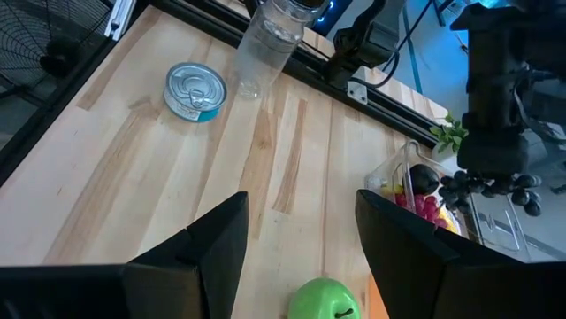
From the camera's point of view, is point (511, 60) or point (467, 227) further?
point (467, 227)

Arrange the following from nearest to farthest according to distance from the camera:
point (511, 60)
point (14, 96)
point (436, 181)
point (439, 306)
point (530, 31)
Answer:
point (439, 306) → point (530, 31) → point (511, 60) → point (436, 181) → point (14, 96)

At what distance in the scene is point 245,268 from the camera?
1.150ft

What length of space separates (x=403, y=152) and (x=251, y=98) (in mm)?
260

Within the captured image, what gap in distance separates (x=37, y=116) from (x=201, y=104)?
0.184 metres

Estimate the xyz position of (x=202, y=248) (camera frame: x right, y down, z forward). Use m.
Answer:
(-0.018, 0.020, 0.064)

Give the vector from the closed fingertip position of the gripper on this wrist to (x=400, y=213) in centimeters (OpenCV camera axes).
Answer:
(2.4, -0.2, -2.6)

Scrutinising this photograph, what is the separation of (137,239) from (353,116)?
452mm

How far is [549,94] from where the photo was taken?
0.310 metres

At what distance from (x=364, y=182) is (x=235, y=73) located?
0.961 feet

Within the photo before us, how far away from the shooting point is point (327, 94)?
59.1 centimetres

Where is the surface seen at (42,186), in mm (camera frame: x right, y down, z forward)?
(-247, 31, 294)

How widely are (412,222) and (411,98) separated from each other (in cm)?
74.0

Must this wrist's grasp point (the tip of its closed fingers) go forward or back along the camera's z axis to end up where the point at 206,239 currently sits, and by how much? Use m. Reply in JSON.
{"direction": "back", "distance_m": 0.041}

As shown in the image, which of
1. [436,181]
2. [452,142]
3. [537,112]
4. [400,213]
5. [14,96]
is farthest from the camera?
[14,96]

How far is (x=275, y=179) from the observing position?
1.423 ft

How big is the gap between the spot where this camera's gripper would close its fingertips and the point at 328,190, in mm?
370

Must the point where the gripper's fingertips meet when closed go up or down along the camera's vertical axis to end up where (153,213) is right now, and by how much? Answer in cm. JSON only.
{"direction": "down", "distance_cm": 4.7}

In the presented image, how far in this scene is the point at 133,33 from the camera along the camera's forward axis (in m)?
0.439

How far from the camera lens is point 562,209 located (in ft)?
9.266

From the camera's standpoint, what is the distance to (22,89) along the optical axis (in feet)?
3.263

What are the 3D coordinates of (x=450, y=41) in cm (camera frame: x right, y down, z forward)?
(224.7, -153.5, 379.2)

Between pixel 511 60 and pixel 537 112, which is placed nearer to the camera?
pixel 511 60

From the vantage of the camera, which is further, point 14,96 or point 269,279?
point 14,96

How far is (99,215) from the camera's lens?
30.6cm

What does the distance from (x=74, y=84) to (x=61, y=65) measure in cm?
72.8

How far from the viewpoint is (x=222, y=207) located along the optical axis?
0.088 m
